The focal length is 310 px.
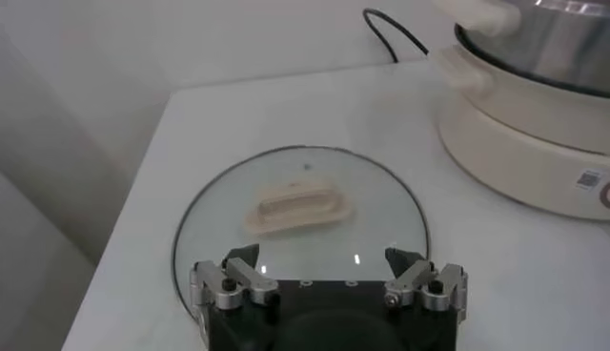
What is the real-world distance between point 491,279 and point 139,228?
0.385 meters

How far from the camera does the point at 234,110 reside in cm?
54.3

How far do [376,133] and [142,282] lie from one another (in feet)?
1.183

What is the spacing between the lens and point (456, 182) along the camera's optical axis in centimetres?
39.3

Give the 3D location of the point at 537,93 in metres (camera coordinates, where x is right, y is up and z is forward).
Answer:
(0.213, 0.077, 0.287)

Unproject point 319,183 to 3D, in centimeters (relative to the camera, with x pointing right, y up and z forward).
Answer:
(1.3, -0.7, 32.6)

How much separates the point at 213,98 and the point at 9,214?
1.278 ft

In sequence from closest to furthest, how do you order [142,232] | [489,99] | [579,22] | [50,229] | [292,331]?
1. [292,331]
2. [579,22]
3. [489,99]
4. [142,232]
5. [50,229]

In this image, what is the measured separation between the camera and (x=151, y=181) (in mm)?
426

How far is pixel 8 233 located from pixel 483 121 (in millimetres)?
726

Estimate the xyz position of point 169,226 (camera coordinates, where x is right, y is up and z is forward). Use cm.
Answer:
(-16.3, -5.8, 36.9)

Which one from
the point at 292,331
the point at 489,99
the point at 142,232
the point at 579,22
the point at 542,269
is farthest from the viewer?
the point at 142,232

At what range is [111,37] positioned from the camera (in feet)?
1.741

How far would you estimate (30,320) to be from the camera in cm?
52.7

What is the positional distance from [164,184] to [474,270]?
15.13 inches

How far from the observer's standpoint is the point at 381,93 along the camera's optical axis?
55.7 cm

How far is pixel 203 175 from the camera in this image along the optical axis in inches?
16.88

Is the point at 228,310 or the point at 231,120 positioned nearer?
the point at 228,310

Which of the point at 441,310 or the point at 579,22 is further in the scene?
the point at 579,22

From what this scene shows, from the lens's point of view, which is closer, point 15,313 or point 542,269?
point 542,269

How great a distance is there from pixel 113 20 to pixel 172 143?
9.30 inches

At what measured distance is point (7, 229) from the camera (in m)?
0.511

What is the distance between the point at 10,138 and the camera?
617 millimetres
